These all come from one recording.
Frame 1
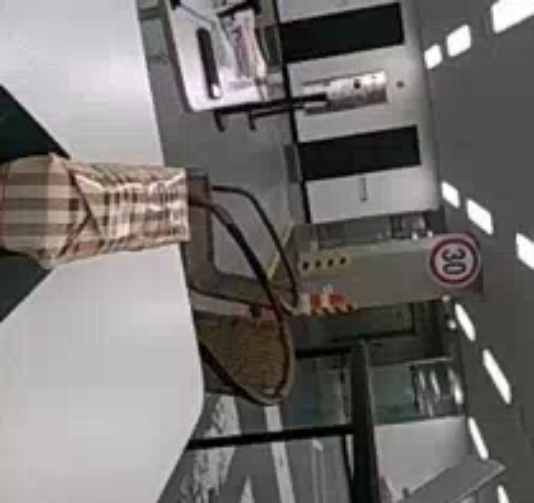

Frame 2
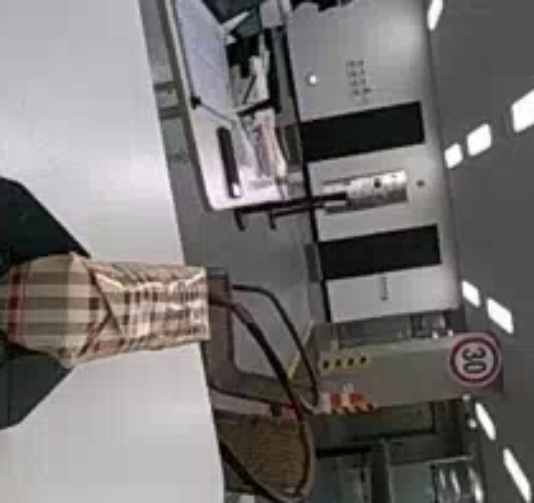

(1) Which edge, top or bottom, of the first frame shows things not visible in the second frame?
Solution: Bottom.
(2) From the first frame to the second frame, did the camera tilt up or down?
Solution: Up.
